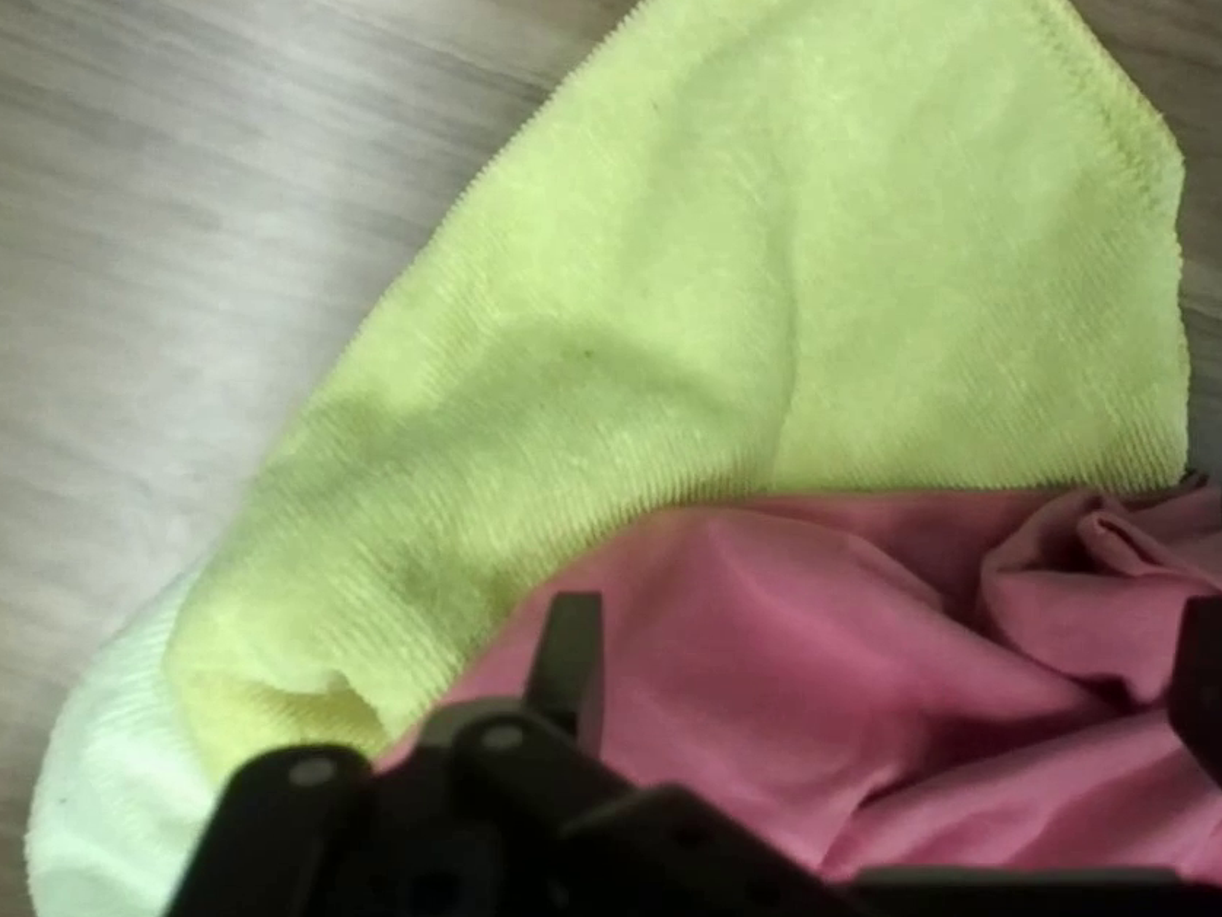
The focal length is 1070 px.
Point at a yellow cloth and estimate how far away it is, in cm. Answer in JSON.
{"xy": [798, 271], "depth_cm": 23.2}
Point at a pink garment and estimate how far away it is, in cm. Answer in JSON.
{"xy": [890, 665], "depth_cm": 21.5}
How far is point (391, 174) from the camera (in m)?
0.230
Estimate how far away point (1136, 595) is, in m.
0.215
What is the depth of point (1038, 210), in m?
0.233
